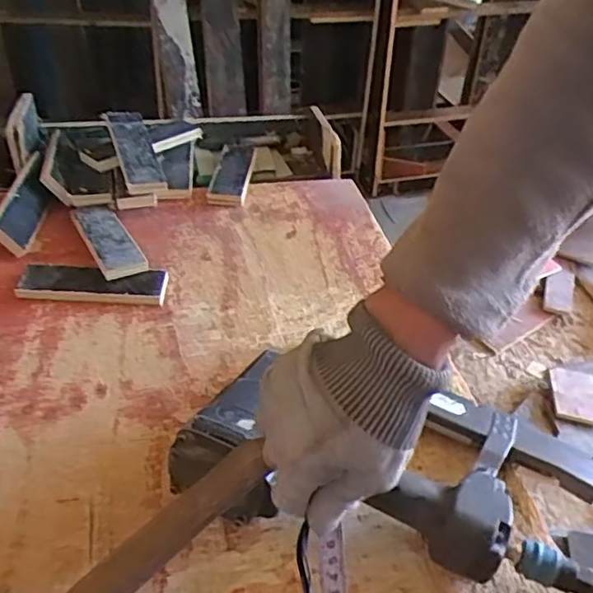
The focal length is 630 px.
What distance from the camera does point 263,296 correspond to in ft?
2.399

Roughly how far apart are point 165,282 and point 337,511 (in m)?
0.411

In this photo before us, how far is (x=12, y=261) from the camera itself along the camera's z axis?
737 mm

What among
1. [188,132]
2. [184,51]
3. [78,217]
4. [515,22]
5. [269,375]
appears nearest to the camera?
[269,375]

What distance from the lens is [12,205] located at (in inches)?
30.02

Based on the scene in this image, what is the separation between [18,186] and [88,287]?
188 millimetres

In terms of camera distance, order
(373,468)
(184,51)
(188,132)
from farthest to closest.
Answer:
(184,51)
(188,132)
(373,468)

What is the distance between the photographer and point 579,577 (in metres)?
0.462

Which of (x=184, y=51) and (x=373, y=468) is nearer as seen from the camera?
(x=373, y=468)

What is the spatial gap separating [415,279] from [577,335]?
1.490 meters

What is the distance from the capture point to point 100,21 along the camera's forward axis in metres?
1.486

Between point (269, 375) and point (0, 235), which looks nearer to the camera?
point (269, 375)

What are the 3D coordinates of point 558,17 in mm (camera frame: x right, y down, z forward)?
(140, -149, 333)

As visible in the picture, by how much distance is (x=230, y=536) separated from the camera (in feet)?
1.659

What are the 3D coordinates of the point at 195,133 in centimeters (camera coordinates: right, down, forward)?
(-15.4, -24.8, 95.3)

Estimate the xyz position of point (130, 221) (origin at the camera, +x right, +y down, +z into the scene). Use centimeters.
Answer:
(-21.8, -9.9, 82.3)

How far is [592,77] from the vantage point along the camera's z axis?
321mm

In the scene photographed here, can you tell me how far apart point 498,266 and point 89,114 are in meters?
1.984

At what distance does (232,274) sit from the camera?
0.755 meters

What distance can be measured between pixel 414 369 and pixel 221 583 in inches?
9.97

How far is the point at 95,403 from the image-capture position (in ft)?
1.952

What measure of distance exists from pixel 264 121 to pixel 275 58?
0.548 meters

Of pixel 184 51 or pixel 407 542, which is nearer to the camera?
pixel 407 542
